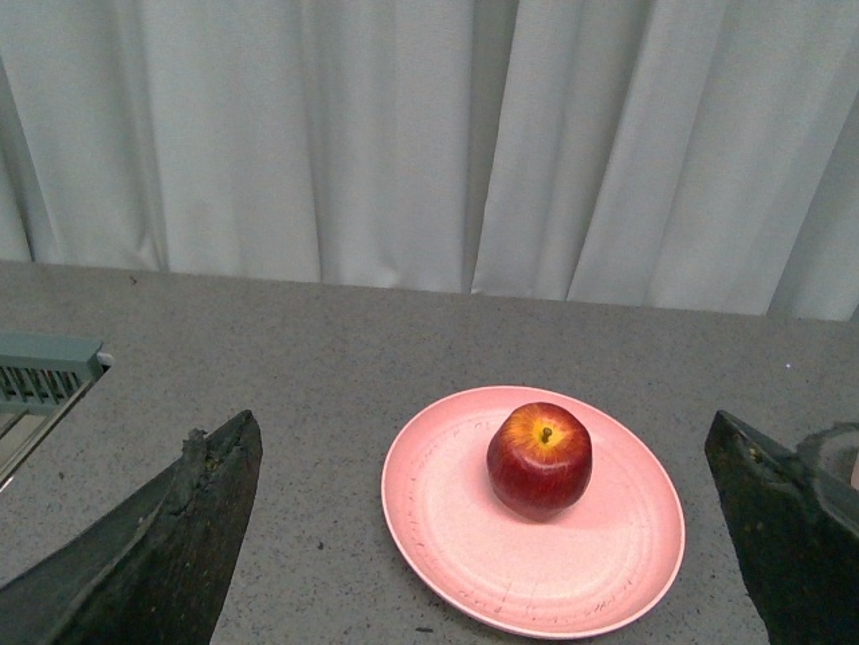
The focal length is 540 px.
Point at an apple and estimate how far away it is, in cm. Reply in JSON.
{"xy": [538, 460], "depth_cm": 37.9}
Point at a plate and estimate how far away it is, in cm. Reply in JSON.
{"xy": [457, 539], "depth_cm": 39.5}
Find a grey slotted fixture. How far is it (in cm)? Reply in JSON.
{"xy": [47, 368], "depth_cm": 57.2}
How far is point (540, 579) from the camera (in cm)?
37.4
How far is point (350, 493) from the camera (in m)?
0.433
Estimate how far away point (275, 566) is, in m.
0.378
